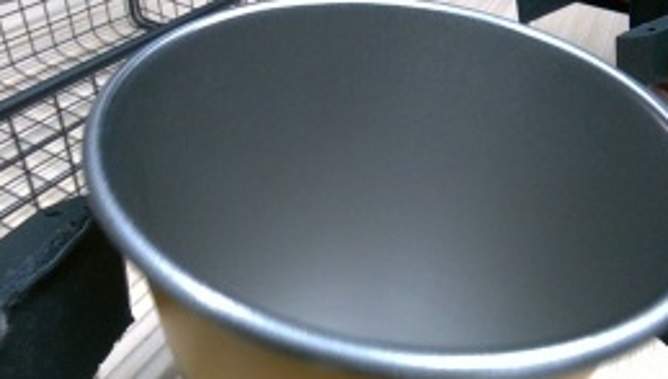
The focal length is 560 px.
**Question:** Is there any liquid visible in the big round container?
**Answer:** No, none visible

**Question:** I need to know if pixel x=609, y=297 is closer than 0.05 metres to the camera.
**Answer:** nope

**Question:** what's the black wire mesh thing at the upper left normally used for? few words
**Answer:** Holding or storing items

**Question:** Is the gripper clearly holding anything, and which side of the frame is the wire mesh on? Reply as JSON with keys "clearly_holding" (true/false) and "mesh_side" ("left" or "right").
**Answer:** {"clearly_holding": false, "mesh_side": "left"}

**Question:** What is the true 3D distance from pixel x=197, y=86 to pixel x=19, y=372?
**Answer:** around 0.056 metres

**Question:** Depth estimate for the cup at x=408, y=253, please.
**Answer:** around 0.134 metres

